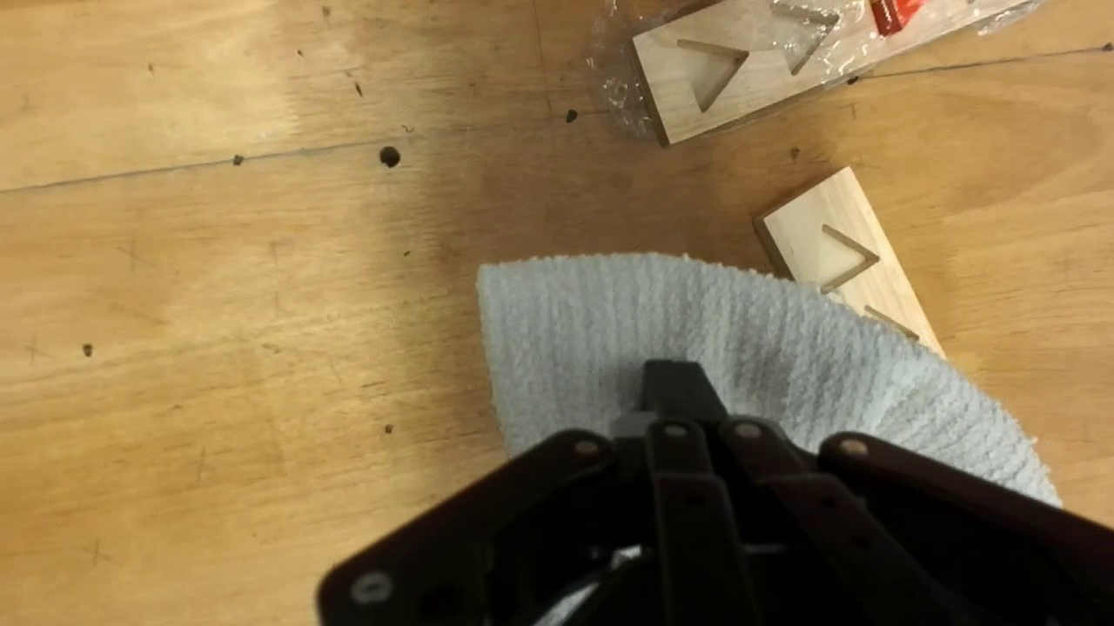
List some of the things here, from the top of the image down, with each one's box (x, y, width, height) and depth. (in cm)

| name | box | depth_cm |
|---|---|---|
| wooden block with triangular slots | [633, 0, 397, 145] | 30.8 |
| clear plastic wrap | [586, 0, 457, 138] | 30.8 |
| wooden block with triangular slots | [756, 168, 189, 188] | 32.9 |

